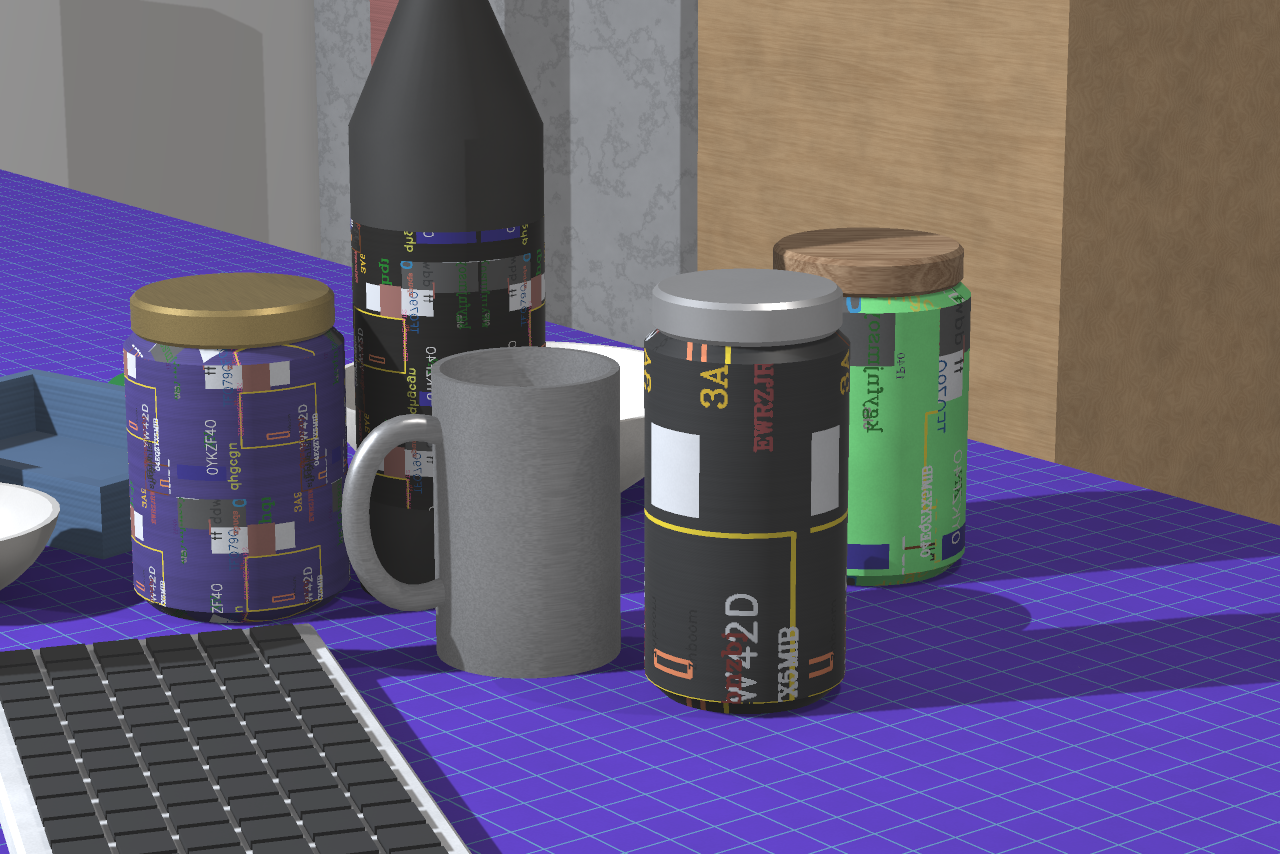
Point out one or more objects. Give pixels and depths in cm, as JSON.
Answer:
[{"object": "mug", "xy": [511, 511], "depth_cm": 107.9}]

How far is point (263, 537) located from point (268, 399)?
54 millimetres

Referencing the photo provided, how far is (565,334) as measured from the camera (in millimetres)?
1668

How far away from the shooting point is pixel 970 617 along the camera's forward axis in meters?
1.164

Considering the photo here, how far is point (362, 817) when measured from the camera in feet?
3.028

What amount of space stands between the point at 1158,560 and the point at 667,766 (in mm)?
316

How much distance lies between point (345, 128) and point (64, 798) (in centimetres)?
420.9

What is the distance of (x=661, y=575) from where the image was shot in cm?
105.4

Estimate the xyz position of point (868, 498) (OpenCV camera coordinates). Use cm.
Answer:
(9.1, 2.8, 119.0)

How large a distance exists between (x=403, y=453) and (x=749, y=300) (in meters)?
0.198

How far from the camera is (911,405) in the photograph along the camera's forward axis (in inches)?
46.59

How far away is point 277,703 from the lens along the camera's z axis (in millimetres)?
1017

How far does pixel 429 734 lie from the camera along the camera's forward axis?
3.400ft

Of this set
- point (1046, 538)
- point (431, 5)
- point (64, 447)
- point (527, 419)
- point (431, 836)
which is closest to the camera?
point (431, 836)

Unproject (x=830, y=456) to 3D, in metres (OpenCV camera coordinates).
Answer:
(0.066, 0.010, 1.041)

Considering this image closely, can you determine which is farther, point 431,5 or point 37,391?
point 37,391

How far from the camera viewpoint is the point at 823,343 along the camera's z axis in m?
1.034

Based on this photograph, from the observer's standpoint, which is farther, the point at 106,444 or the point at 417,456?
the point at 106,444
